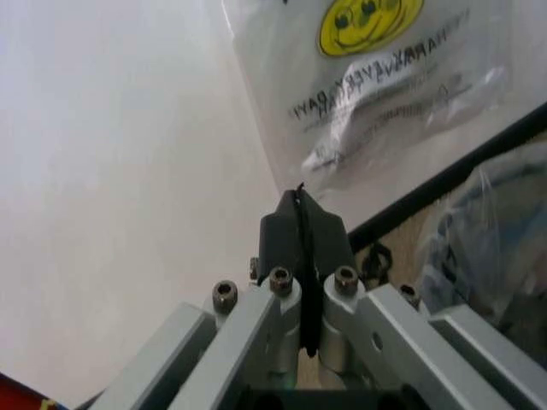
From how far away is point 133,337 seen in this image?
572 mm

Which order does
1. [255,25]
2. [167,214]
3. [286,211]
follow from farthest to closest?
[167,214] → [255,25] → [286,211]

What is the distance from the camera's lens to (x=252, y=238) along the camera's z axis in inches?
20.97

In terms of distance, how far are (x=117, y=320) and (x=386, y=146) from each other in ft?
1.813

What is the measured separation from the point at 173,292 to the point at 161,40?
348 millimetres

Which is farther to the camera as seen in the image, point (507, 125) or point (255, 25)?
point (507, 125)

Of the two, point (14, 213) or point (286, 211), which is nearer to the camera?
point (286, 211)

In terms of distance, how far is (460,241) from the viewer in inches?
11.14

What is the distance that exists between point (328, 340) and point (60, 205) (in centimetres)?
47.1

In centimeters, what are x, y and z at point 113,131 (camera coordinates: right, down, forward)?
(-22.6, -7.7, 39.1)

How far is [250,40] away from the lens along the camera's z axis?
34.3 centimetres

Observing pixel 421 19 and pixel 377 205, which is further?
pixel 377 205

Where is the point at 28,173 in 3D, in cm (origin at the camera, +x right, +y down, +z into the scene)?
(-34.5, -3.2, 38.7)

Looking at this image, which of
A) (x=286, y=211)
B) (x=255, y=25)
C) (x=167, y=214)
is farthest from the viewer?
(x=167, y=214)

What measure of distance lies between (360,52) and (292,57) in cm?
9.6

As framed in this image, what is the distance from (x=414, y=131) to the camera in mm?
427

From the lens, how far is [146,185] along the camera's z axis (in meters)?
0.437

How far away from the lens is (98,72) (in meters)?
0.356

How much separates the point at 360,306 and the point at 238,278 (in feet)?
1.647

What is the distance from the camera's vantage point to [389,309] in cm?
7.3

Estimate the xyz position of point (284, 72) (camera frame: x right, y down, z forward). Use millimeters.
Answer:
(15, -134, 373)

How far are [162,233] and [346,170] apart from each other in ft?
1.056

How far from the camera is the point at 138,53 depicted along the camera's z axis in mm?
357
